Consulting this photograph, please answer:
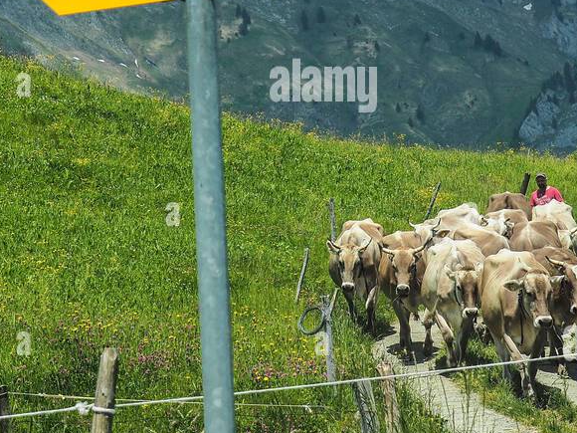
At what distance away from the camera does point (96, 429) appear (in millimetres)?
7518

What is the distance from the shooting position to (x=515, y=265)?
54.0 feet

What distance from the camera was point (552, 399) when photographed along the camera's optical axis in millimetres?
15072

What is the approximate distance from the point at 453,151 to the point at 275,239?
52.7 ft

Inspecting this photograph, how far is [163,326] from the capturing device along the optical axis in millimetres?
19123

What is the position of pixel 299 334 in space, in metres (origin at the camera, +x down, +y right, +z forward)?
(2.18, 0.22, 19.06)

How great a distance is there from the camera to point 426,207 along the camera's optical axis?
116ft

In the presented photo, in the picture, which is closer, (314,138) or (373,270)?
(373,270)

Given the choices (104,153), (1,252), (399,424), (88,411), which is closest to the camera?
(88,411)

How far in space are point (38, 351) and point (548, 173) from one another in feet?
82.6

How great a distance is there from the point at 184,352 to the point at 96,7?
1151 cm

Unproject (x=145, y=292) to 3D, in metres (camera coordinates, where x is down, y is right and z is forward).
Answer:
(1.71, -3.26, 23.54)

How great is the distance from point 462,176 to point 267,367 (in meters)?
24.4

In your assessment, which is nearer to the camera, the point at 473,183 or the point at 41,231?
the point at 41,231

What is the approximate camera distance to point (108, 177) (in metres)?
35.0

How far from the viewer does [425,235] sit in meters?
20.7

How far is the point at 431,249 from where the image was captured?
757 inches

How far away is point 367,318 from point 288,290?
404cm

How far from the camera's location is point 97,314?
2105 centimetres

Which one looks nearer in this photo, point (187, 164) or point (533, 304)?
point (533, 304)

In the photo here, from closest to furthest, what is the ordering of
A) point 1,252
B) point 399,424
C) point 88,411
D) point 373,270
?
1. point 88,411
2. point 399,424
3. point 373,270
4. point 1,252

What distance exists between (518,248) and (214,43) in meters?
16.6

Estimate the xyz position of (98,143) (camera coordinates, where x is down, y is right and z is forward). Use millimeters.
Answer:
(-2726, -7065, 37952)
